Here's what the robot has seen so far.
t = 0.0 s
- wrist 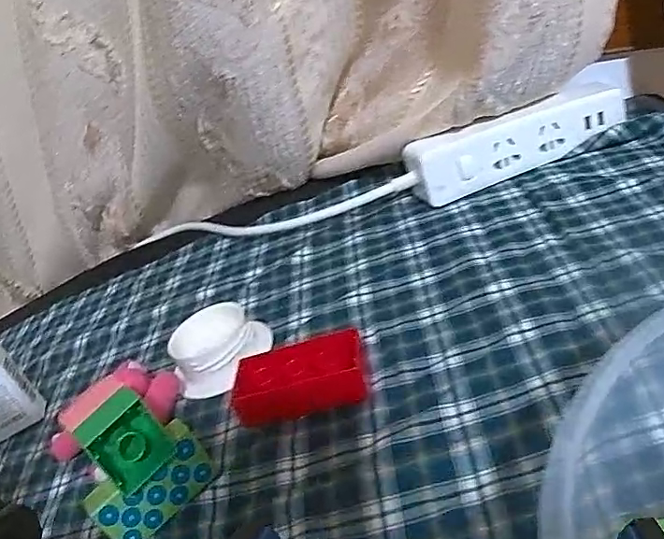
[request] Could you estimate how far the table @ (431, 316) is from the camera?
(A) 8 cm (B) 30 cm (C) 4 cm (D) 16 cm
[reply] B
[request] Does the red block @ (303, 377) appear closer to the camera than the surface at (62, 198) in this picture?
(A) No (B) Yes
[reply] B
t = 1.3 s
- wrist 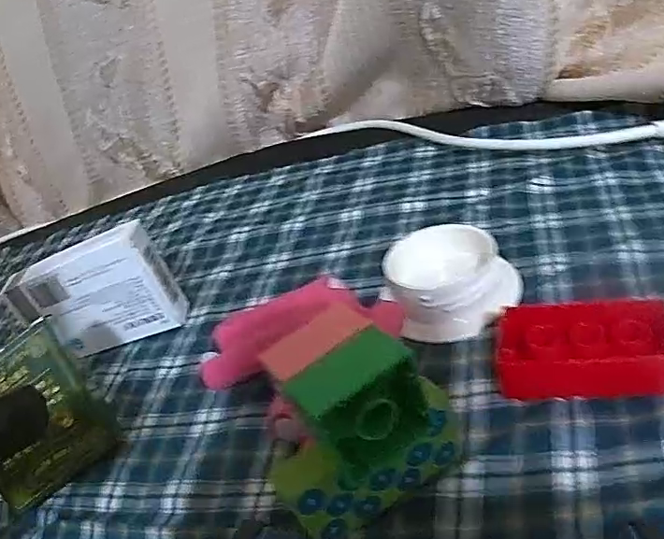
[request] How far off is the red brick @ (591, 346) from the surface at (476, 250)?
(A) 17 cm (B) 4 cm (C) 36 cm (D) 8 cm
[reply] D
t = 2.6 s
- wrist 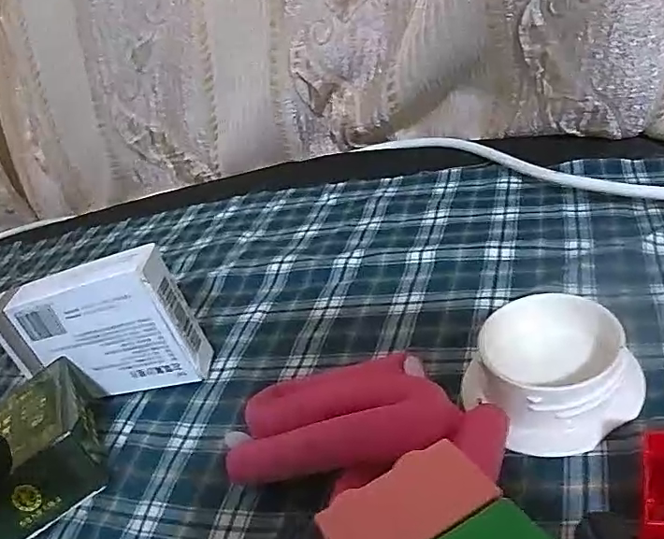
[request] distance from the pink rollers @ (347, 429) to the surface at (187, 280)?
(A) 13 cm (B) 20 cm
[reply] B
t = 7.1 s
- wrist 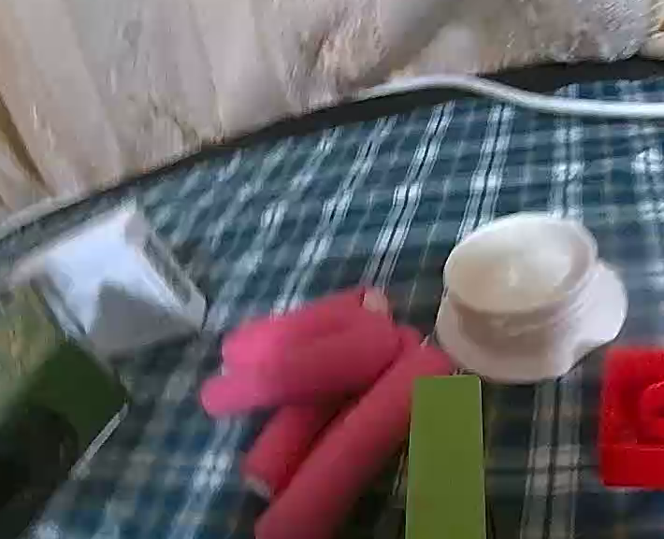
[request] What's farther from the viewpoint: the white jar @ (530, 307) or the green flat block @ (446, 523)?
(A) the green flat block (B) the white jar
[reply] B
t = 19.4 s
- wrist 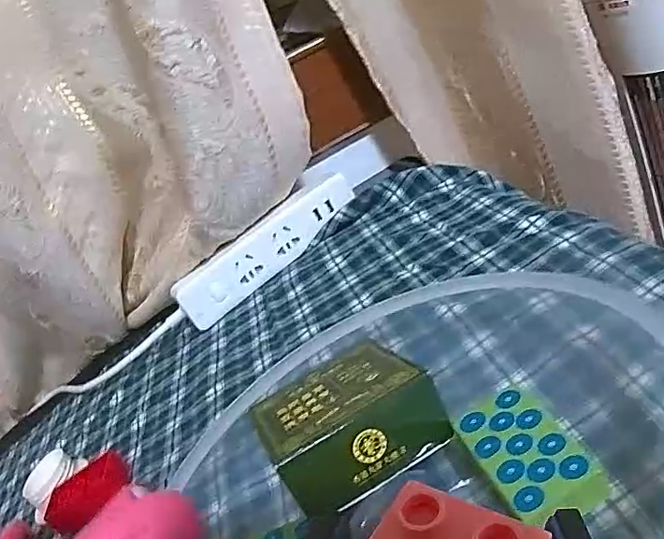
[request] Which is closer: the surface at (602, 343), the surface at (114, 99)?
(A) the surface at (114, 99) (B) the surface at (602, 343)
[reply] B
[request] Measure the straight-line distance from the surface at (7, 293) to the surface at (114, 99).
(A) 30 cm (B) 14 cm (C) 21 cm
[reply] C
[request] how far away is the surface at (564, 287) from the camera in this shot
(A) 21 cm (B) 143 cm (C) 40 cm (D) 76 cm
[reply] A
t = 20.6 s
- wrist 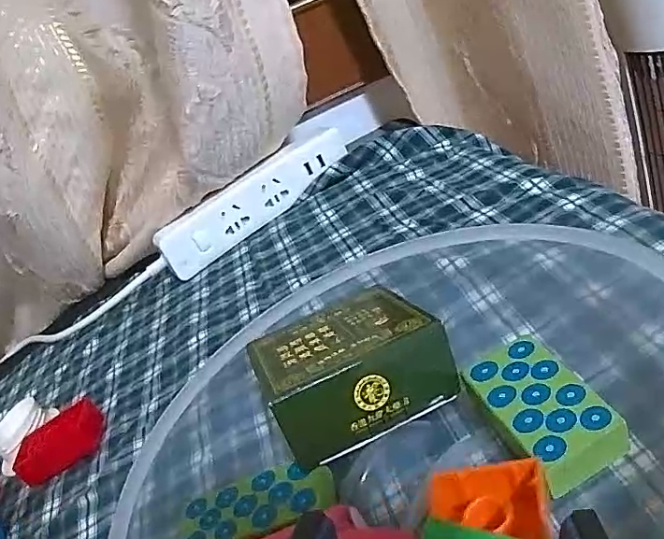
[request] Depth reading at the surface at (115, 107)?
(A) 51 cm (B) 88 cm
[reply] A
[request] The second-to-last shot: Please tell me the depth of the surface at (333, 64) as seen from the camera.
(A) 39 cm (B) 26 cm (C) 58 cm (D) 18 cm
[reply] C
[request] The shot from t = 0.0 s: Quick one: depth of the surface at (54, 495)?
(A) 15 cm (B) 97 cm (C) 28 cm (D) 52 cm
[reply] C
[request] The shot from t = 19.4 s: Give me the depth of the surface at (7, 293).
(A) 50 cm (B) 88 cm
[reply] A
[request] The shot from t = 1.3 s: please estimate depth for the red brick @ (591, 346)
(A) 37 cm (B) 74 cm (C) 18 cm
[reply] C
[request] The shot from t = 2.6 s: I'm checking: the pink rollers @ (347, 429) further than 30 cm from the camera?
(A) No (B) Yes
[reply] A
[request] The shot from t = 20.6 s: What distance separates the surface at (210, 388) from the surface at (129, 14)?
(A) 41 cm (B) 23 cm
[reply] A
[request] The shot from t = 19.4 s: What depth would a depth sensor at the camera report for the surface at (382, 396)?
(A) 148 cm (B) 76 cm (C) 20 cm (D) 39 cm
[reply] C
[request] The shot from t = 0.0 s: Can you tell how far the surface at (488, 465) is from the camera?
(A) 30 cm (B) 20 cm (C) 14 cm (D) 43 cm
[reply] B
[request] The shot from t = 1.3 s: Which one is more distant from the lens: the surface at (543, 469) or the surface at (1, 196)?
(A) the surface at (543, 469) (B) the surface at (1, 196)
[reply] B
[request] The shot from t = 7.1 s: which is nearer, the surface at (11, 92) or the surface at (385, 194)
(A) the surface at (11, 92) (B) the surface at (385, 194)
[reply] B
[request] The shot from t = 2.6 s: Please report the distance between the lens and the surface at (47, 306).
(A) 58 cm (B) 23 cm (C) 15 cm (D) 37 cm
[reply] B
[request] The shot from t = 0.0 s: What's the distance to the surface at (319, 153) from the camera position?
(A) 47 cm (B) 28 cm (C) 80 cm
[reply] A
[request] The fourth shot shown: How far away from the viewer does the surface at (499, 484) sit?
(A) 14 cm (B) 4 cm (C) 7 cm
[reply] A
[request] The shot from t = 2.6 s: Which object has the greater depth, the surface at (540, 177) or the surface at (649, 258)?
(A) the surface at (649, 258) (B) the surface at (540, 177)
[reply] B
